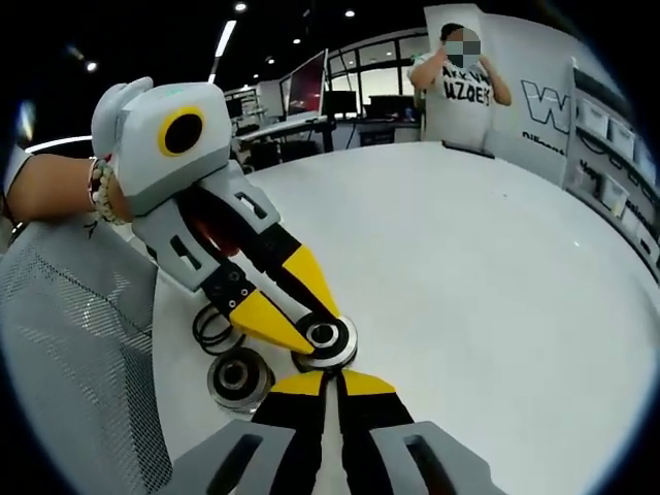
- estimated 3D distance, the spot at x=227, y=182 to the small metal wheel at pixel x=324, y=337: 11.6 cm
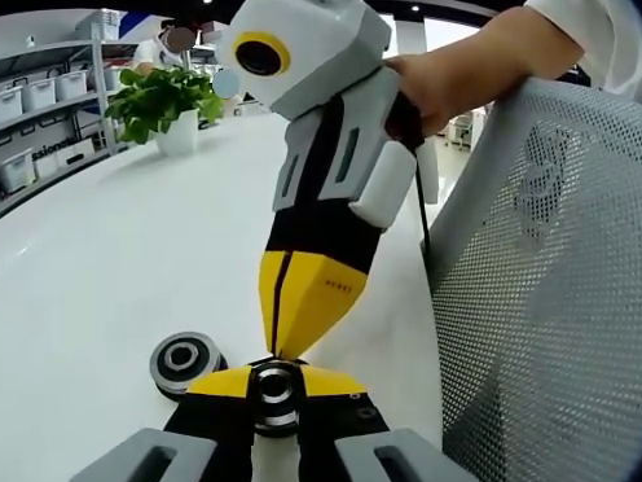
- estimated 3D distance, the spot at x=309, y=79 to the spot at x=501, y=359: 19.1 cm
